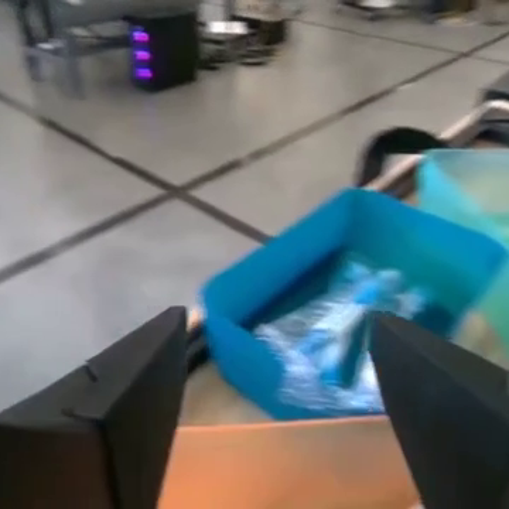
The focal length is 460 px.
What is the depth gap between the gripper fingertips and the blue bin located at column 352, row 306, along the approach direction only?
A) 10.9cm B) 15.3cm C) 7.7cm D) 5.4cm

B

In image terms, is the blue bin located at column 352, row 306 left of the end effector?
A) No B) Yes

A

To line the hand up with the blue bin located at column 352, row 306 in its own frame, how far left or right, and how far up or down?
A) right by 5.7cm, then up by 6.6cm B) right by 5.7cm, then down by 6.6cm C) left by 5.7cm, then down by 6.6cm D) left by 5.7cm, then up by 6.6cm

B

